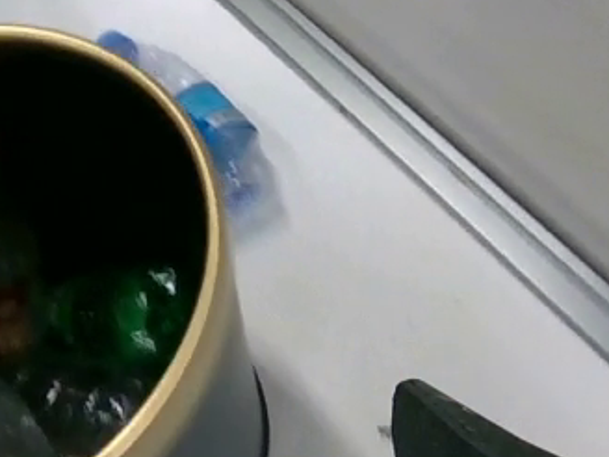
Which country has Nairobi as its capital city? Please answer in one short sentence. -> Nairobi is the capital city of Kenya.
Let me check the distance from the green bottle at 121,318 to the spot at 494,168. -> 32.3 cm
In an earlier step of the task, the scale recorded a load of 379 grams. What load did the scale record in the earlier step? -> The scale recorded a load of 379 grams.
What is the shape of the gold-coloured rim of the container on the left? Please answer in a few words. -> Round, like a circle
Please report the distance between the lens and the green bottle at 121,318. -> 39.3 cm
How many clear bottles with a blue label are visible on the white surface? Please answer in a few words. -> One bottle
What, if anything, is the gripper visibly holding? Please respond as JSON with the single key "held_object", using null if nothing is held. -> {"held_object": null}
